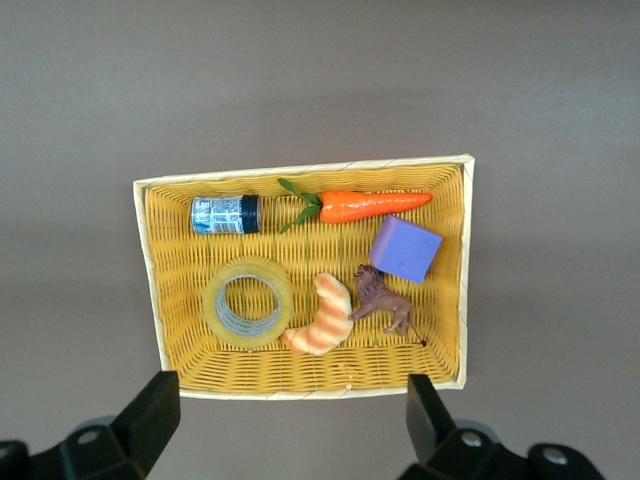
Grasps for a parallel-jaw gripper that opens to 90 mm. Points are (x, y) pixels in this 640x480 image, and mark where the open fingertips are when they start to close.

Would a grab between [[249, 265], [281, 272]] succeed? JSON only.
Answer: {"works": false, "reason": "too_narrow"}

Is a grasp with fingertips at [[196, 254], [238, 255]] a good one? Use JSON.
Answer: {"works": false, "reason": "finger_hits_object"}

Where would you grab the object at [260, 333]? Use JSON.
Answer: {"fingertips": [[267, 307], [294, 322]]}

